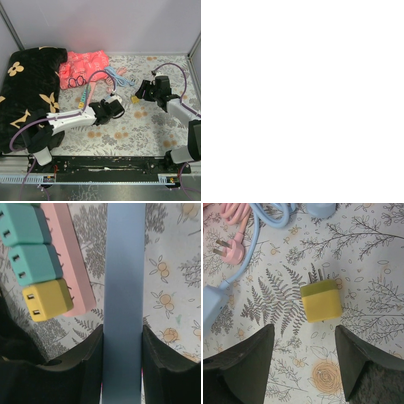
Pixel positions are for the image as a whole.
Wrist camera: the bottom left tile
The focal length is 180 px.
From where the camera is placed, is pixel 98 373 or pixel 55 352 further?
pixel 55 352

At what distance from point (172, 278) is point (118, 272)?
0.091m

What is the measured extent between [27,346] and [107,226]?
0.930ft

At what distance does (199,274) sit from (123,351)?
11.5cm

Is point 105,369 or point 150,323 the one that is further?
point 150,323

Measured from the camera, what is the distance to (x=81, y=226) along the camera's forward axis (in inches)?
9.12

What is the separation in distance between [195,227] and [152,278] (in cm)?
6.6

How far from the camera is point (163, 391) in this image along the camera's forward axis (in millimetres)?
61

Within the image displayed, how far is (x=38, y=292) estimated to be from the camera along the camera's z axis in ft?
0.656

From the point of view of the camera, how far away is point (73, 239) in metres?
0.232

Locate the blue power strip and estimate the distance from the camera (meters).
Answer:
[122, 265], 0.121 meters

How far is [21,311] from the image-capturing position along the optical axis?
0.351m

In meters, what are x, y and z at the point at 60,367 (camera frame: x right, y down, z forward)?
(-0.014, 0.023, 0.067)

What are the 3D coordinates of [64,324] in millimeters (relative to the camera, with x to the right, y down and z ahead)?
(-56, 34, 298)

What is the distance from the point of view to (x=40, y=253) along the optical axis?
0.209 metres

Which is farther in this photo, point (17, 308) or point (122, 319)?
point (17, 308)

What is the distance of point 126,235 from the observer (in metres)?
0.120

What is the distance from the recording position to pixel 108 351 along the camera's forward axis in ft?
0.401
